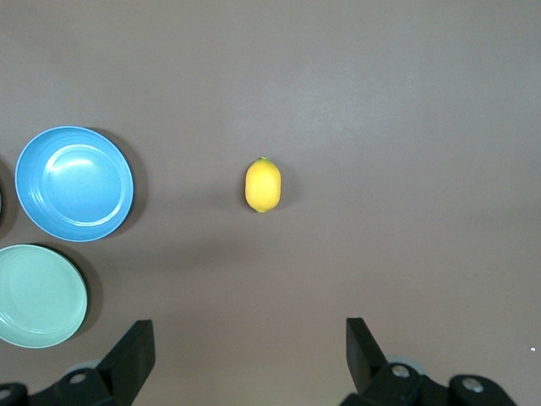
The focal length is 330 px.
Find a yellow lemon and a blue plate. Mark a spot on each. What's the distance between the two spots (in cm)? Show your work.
Yellow lemon: pixel (264, 179), depth ≈ 52.5 cm
Blue plate: pixel (73, 181), depth ≈ 57.0 cm
Difference across the image ≈ 33.5 cm
Depth difference = 57.0 - 52.5 = 4.5 cm
Distance = √(difference across the image² + depth difference²) = √(33.5² + 4.5²) = 33.8 cm
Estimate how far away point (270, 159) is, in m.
0.58
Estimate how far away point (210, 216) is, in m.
0.59
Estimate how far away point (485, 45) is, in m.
0.55
